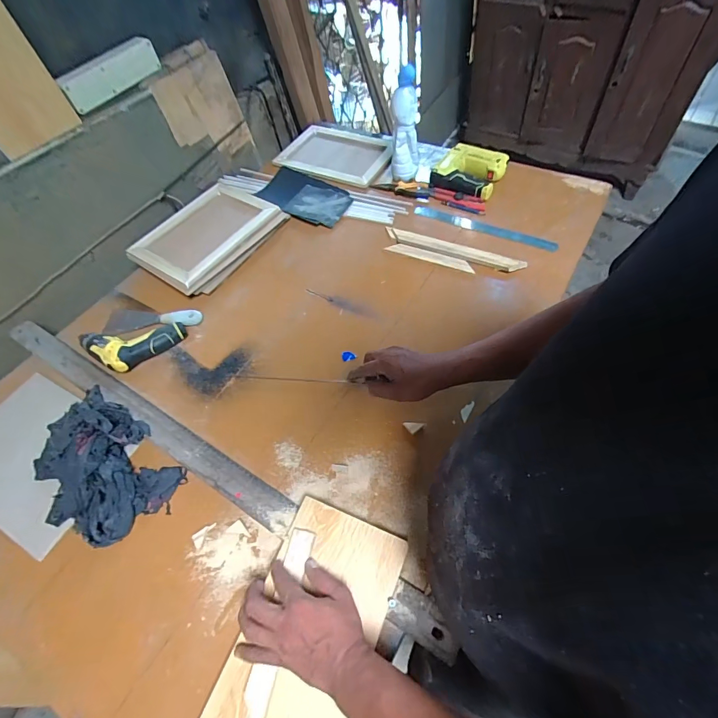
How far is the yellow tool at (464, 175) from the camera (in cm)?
95.6
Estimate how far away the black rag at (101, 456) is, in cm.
60.7
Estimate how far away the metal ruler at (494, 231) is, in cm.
88.2
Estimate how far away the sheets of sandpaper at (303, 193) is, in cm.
96.6
